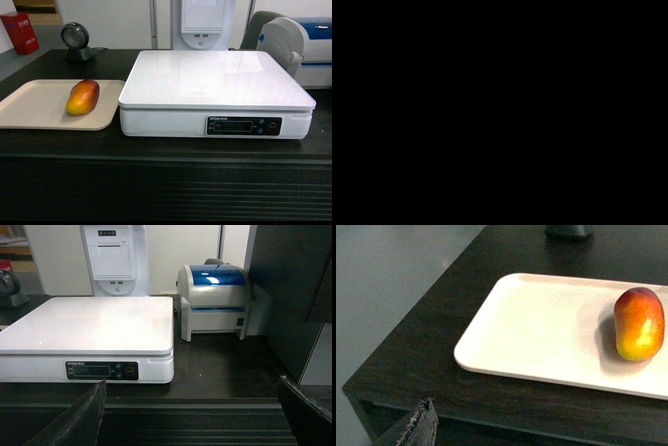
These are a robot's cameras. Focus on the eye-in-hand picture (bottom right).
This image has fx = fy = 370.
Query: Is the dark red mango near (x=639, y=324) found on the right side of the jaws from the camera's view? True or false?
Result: True.
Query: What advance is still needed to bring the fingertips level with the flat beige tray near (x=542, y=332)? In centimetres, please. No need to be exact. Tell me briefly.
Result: That'd be 35 cm.
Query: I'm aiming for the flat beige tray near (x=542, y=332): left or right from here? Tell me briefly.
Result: left
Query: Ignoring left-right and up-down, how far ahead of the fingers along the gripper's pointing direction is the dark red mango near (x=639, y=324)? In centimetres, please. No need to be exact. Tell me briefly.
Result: Still 29 cm.
